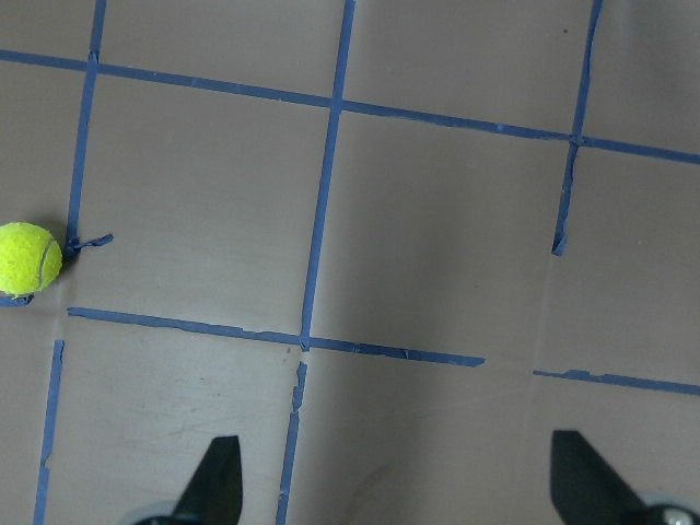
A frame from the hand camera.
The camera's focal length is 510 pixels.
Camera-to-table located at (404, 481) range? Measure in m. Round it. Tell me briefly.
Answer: Its depth is about 0.52 meters.
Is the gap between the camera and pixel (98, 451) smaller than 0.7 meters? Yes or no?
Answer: Yes
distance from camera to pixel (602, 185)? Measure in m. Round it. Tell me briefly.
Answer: Roughly 0.52 meters.
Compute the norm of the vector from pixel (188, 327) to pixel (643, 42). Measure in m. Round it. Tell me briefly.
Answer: Somewhere around 0.54 meters.
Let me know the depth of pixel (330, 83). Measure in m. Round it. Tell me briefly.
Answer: About 0.50 meters.
